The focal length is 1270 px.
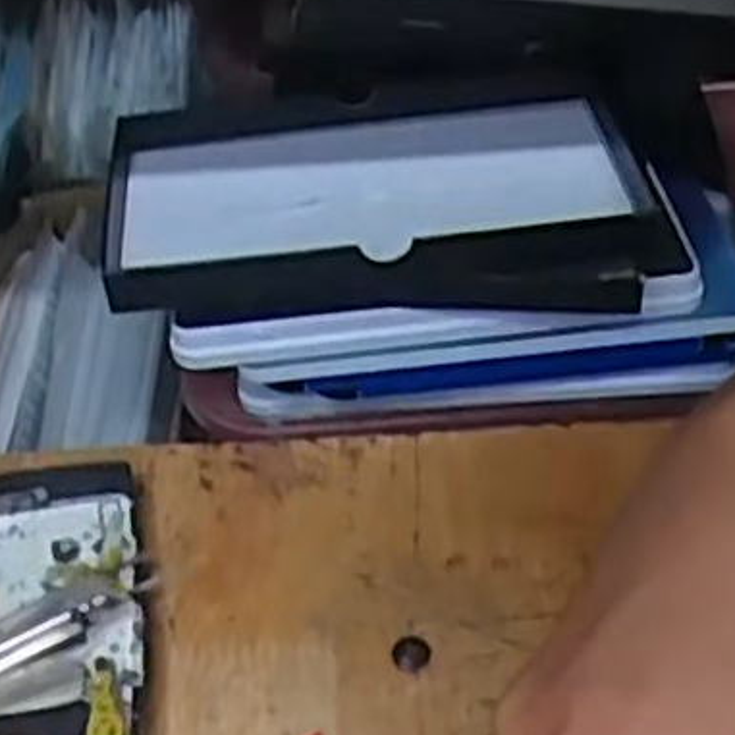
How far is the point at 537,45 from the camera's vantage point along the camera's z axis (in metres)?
0.453

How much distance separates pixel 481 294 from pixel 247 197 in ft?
0.294

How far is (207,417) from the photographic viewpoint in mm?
464

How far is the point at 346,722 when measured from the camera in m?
0.345

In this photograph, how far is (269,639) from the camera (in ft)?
1.193

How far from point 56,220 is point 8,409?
11.7 centimetres

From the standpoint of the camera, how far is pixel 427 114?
46.2 cm

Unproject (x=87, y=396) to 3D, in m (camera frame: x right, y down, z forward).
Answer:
(-0.121, 0.013, 0.554)

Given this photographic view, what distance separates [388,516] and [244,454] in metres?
0.053

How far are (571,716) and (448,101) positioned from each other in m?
0.274

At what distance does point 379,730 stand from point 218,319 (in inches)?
5.57

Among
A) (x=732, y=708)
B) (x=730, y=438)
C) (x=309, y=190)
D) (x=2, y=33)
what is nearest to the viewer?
(x=732, y=708)

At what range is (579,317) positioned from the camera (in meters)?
0.415

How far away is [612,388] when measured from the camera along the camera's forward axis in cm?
44.5

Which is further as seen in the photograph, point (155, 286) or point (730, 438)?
point (155, 286)

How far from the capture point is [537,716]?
0.252 meters

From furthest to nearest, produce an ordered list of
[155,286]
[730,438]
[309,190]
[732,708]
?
1. [309,190]
2. [155,286]
3. [730,438]
4. [732,708]

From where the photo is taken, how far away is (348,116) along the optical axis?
18.13 inches

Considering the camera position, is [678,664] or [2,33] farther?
[2,33]

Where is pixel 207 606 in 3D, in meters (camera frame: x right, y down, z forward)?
(-0.047, 0.070, 0.372)

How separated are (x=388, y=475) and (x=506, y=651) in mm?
71

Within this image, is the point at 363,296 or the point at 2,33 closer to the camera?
the point at 363,296

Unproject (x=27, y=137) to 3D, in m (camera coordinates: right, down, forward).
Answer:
(-0.173, -0.117, 0.652)
